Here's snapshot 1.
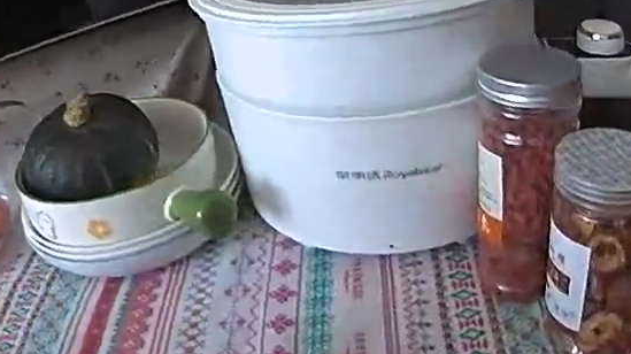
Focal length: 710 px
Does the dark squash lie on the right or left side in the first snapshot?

Left.

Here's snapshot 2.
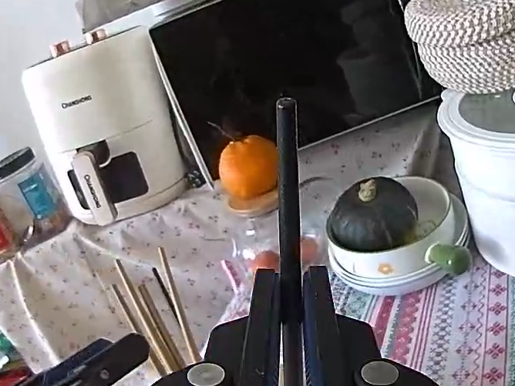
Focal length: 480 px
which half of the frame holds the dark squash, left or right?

Right.

